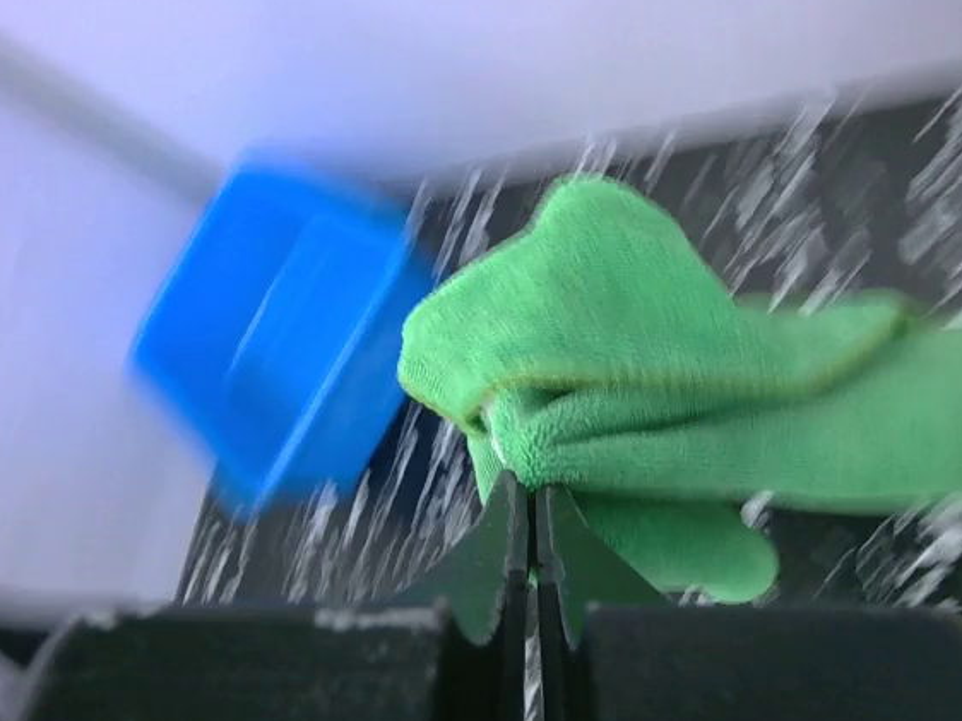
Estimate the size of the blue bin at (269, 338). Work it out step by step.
Real span ≈ 32.2 cm
Edges: (218, 459), (367, 195)
Span in the image = √((367 - 218)² + (459 - 195)²) = 303 px
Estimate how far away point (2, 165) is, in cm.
72.3
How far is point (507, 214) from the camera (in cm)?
71.8
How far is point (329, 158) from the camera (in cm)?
85.1
